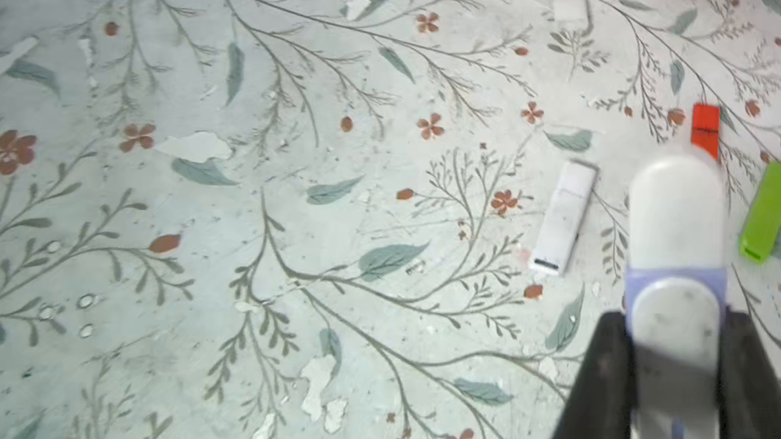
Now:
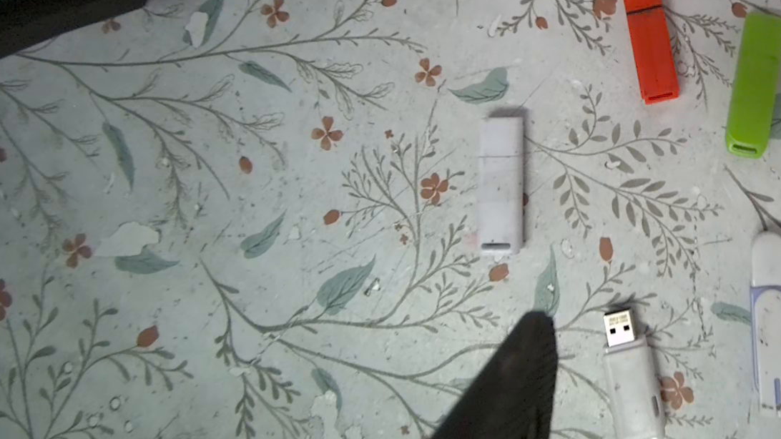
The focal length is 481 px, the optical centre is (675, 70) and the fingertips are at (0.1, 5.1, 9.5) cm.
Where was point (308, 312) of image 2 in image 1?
[344, 272]
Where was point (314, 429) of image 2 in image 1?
[296, 391]
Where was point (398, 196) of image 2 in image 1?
[471, 197]
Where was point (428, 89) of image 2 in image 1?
[527, 124]
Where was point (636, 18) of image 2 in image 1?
[698, 134]
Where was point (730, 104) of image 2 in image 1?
[745, 219]
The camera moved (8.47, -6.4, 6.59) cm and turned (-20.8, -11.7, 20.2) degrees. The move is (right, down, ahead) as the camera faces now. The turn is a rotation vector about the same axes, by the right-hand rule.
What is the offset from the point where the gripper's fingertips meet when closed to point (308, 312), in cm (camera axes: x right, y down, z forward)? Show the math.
Match in image 1: (344, 272)
Lens distortion: small
With the camera's turn undone = (344, 272) rotated by (20.8, 11.7, -20.2) degrees = (539, 146)
Shift in x = 539 - 308 = 231 px
Pixels from centre = 539 - 675 = -136 px
Depth = (focal length * move right - pixels from centre * move ahead) / shift = (481 * 8.47 - (-136) * 6.59) / 231 = (4074.07 - (-896.24)) / 231 = 4970.31 / 231 = 21.5 cm
Right of the camera: about -16.5 cm
Down from the camera: about 10.2 cm
From the fingertips = (right, down, depth) - fingertips = (-16.5, 10.2, 21.5) - (0.1, 5.1, 9.5) = (-16.6, 5.1, 12.0) cm
Between the fingers? no
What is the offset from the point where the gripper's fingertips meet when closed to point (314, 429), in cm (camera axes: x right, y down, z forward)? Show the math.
Match in image 1: (296, 391)
Lens distortion: small
With the camera's turn undone = (296, 391) rotated by (20.8, 11.7, -20.2) degrees = (550, 230)
Shift in x = 550 - 314 = 236 px
Pixels from centre = 550 - 675 = -125 px
Depth = (focal length * move right - pixels from centre * move ahead) / shift = (481 * 8.47 - (-125) * 6.59) / 236 = (4074.07 - (-823.75)) / 236 = 4897.82 / 236 = 20.8 cm
Right of the camera: about -15.7 cm
Down from the camera: about 14.6 cm
From the fingertips = (right, down, depth) - fingertips = (-15.7, 14.6, 20.8) - (0.1, 5.1, 9.5) = (-15.8, 9.5, 11.3) cm
Between the fingers? no
